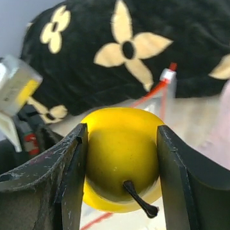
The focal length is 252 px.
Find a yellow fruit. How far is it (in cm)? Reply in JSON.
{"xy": [120, 160], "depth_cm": 12.7}
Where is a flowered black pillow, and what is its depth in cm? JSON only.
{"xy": [138, 11], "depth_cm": 43.2}
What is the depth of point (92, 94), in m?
0.582
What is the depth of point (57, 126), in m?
0.761
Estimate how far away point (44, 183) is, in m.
0.069
